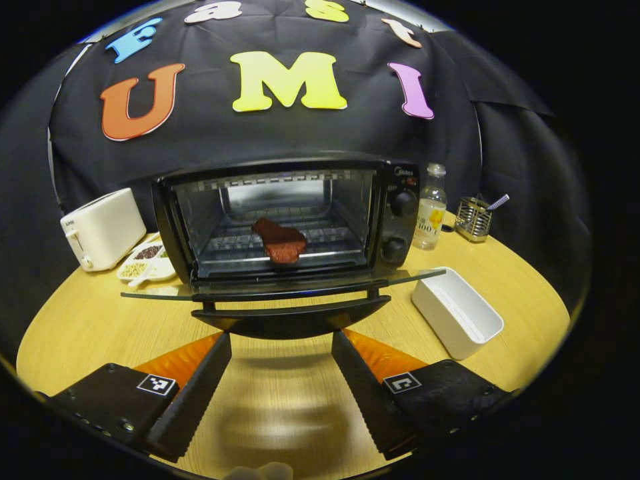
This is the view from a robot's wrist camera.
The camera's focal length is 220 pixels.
**Question:** I want to know how far the surface at [287, 187] is from the camera. Round it.
**Answer:** 19in

**Question:** Depth to the surface at [435, 141], please. Round it.
**Answer:** 24in

**Question:** Length of the straight line joining the surface at [287, 187] and the surface at [390, 343]? Round it.
**Answer:** 16in

**Question:** Of the surface at [435, 369] and the surface at [165, 128], which has the smaller depth?
**Answer:** the surface at [435, 369]

**Question:** Distance of the surface at [390, 343] from the lens? Round it.
**Answer:** 8in

**Question:** How far away from the viewer does the surface at [134, 299] sit? Round it.
**Answer:** 9in

**Question:** How far is the surface at [353, 333] from the surface at [165, 128]? Round it.
**Answer:** 25in

**Question:** The surface at [353, 333] is how far from the camera? Round it.
**Answer:** 5in

